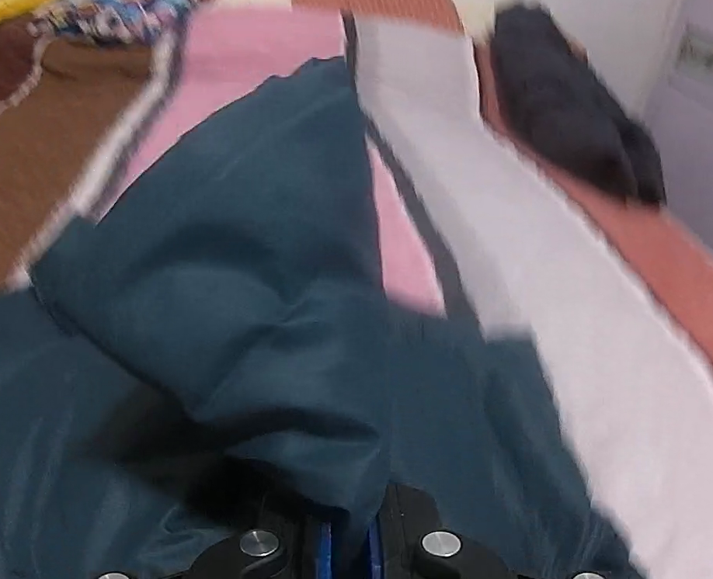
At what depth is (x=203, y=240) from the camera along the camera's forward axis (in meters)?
0.089

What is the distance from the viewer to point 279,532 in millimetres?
78

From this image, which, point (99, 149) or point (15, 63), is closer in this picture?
point (99, 149)

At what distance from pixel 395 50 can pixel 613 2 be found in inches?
41.75

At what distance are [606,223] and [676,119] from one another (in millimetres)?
1313

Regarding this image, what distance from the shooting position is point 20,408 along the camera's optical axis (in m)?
0.220

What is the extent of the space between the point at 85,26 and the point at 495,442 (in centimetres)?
112.3

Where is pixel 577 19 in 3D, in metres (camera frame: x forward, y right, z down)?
(1.419, 0.799, -1.001)

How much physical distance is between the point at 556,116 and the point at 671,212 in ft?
3.519

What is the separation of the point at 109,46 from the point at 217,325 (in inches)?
42.05

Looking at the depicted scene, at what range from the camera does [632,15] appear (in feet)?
4.657

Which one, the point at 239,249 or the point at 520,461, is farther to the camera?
the point at 520,461

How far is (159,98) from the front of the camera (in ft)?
2.539

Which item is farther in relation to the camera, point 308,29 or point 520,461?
point 308,29

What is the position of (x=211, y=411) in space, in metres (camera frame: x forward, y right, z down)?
(0.083, -0.026, 0.022)

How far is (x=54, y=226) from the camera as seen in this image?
0.409 meters

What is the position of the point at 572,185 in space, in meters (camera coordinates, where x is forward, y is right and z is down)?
(0.855, 0.418, -0.210)

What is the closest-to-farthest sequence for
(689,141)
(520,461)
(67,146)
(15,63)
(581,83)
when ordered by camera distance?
(520,461) < (67,146) < (15,63) < (581,83) < (689,141)

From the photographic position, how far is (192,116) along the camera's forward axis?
0.708 meters

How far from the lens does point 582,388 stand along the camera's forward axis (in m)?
0.383

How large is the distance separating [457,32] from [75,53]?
95.9 centimetres

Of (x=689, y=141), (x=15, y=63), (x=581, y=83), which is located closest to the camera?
(x=15, y=63)

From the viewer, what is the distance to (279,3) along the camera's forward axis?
1053mm
